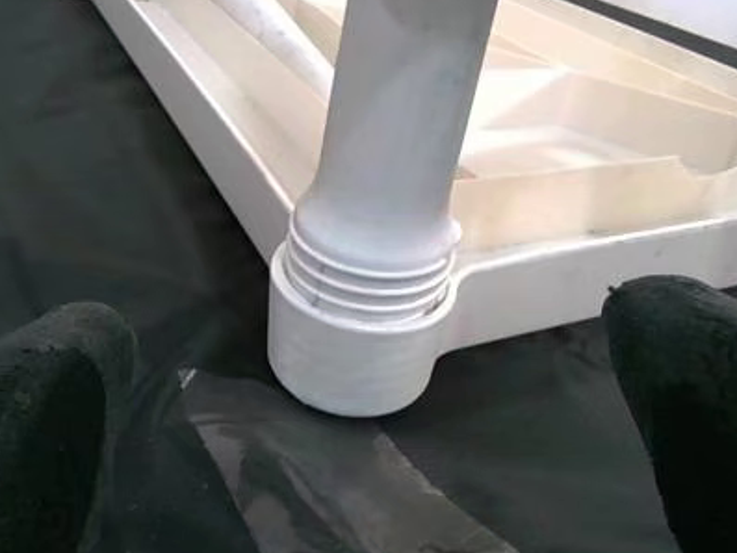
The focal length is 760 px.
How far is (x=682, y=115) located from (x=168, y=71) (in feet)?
0.855

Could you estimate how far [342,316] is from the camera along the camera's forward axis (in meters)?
0.195

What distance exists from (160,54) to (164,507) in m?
0.231

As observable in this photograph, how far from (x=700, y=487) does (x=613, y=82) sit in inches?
15.04

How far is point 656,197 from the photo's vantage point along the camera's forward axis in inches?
12.80

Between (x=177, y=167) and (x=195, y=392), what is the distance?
5.55 inches

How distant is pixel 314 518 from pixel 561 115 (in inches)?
12.48

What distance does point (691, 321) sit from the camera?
8.6cm

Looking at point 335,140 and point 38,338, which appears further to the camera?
point 335,140

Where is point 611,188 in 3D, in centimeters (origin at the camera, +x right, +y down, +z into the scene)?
(9.8, -3.6, 31.0)

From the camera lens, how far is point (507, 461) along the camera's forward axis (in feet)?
0.708

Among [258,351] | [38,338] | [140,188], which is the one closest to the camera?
[38,338]

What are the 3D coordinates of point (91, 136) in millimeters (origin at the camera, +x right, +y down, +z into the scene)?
(-130, -66, 344)

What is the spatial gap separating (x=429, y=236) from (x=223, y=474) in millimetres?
81

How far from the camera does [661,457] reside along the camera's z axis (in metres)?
0.090

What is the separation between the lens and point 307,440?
20.9 cm

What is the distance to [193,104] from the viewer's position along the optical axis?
30.6 centimetres

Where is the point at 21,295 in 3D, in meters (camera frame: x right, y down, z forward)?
(-0.113, 0.007, 0.240)

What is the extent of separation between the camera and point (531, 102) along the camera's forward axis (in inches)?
16.77

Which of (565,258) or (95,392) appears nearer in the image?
(95,392)

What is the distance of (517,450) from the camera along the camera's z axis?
22.0 cm

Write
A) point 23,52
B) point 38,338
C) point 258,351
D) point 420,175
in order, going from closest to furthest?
point 38,338 < point 420,175 < point 258,351 < point 23,52

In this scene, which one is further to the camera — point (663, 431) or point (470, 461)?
point (470, 461)
